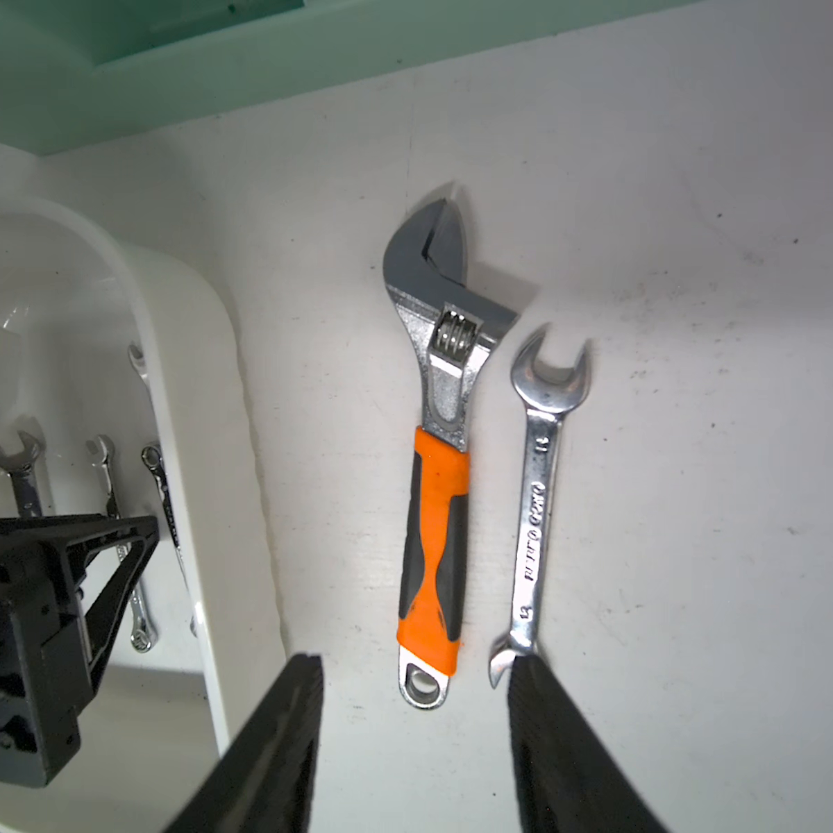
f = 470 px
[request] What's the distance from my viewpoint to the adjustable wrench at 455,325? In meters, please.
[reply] About 0.176 m
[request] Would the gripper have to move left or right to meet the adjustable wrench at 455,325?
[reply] Right
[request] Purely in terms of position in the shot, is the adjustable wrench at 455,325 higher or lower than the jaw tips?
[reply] Higher
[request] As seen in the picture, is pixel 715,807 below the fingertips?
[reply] Yes
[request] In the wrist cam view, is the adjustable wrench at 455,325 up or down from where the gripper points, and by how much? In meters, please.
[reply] 0.037 m up
